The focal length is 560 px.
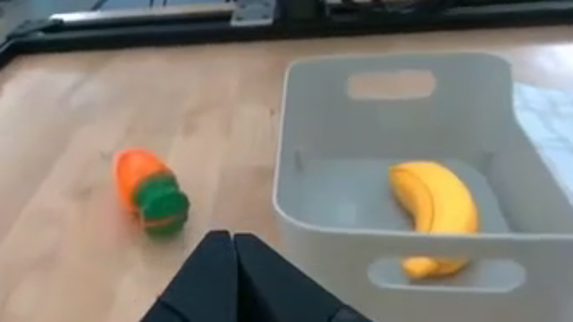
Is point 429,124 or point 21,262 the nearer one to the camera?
point 21,262

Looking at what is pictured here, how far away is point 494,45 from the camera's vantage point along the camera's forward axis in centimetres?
60.0

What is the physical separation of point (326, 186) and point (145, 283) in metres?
0.141

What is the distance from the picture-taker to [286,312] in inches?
2.89

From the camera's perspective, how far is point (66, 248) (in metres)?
0.340

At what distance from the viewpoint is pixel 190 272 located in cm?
8.4

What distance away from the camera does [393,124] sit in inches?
15.93

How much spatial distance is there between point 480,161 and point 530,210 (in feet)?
0.262

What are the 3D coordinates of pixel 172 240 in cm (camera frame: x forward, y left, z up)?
(34.7, 7.2, -5.0)

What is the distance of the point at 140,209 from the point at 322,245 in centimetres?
15.2

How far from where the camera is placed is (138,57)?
63.2cm

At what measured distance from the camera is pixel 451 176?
1.124 feet

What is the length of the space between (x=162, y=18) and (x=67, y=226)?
401 millimetres

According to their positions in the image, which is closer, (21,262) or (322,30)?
(21,262)

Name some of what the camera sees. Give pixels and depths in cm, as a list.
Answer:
- banana [434,205]: 32.7 cm

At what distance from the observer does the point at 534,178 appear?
12.57 inches

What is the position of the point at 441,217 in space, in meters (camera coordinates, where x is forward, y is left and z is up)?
(0.319, -0.081, -0.031)
